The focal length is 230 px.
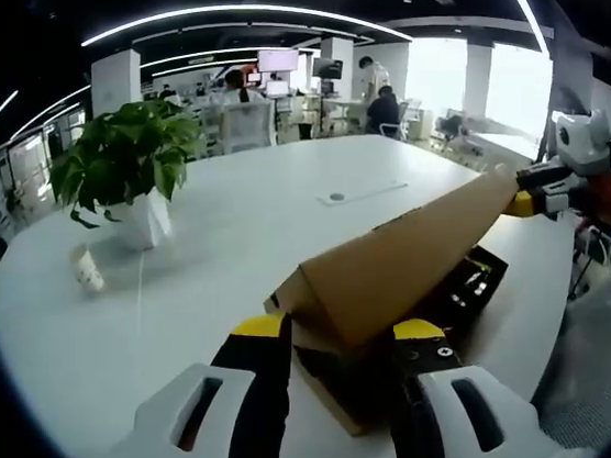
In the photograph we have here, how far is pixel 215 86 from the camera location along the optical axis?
5350mm

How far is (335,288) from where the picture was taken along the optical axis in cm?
9.5

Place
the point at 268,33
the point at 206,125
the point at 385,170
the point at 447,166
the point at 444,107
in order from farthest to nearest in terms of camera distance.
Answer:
the point at 268,33 > the point at 444,107 > the point at 206,125 > the point at 447,166 > the point at 385,170

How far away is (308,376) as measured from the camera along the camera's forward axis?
0.780ft

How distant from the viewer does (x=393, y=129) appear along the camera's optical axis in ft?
9.38

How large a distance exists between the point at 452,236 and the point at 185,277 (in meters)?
0.40

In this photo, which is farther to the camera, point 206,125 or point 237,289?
point 206,125

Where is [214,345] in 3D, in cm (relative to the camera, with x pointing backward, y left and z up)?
(-27.1, 12.6, -15.7)

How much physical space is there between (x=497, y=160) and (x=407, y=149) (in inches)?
66.67

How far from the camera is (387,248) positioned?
11.0 centimetres

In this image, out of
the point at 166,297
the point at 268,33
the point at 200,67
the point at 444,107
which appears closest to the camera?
the point at 166,297

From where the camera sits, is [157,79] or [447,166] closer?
[447,166]

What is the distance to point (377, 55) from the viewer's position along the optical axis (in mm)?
5017

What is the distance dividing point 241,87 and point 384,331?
8.063ft

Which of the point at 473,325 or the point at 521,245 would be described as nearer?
the point at 473,325

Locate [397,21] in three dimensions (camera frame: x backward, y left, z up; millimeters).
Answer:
(-3506, -1974, 4874)

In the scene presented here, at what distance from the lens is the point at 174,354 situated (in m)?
0.25

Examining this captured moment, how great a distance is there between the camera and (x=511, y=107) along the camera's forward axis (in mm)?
2726

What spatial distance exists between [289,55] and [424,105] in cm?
348.4

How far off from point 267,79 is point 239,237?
3.73 meters

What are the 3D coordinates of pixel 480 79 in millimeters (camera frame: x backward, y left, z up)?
(-3073, -3573, 3133)

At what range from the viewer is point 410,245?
0.369 feet

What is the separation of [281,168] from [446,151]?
4.25 metres
